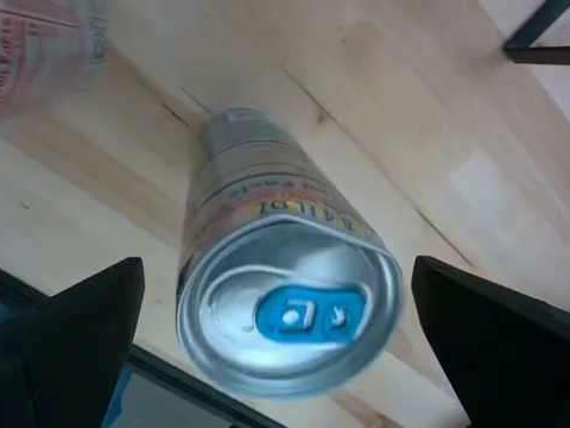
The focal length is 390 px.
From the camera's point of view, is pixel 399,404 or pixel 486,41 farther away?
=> pixel 399,404
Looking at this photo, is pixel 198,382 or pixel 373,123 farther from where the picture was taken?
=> pixel 198,382
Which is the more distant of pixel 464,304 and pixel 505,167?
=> pixel 505,167
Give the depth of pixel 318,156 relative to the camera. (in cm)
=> 21.8 centimeters
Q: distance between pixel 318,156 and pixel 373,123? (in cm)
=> 3.4 centimeters
